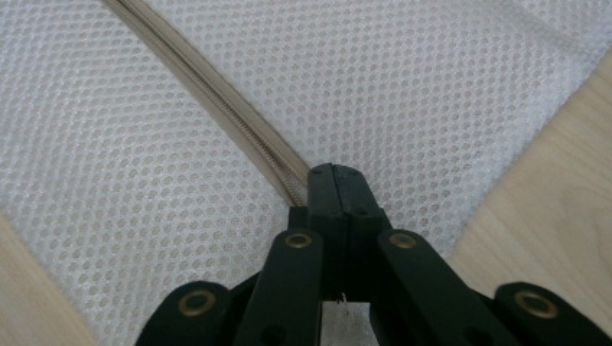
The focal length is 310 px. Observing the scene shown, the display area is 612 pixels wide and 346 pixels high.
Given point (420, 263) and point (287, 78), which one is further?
point (287, 78)

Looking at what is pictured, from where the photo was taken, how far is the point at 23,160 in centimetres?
11.3

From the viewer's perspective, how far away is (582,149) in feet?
0.398

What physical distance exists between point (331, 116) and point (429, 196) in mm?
47

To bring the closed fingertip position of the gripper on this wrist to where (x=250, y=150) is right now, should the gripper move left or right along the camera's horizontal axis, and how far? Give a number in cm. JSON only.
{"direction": "left", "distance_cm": 2.9}

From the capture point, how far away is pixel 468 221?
0.371ft

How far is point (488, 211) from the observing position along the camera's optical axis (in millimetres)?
114

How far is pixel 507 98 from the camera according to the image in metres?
0.121

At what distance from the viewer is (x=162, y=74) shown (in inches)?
4.78

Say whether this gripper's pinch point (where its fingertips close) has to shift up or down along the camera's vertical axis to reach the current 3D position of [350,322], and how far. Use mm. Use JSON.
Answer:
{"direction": "down", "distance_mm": 36}

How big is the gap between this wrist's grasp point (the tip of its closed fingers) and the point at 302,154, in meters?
0.017

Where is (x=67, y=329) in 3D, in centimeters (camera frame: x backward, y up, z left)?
(-10.1, -5.1, 7.7)

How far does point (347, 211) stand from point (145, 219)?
76 mm

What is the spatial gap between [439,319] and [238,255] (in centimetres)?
7.4

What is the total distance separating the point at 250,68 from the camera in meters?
0.122

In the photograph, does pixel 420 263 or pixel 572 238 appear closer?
pixel 420 263

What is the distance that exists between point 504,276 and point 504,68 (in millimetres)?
80

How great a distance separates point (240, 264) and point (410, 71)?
0.318 feet

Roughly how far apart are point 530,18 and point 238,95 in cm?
12.5

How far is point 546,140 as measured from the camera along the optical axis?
4.78 inches

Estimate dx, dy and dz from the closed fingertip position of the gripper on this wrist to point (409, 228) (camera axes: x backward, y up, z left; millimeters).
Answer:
(3, -13, -28)

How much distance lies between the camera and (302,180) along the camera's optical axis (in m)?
0.112

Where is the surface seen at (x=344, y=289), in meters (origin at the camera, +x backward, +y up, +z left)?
(-0.074, -0.028, -0.009)

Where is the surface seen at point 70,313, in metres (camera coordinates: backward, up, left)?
(-0.102, -0.046, 0.077)
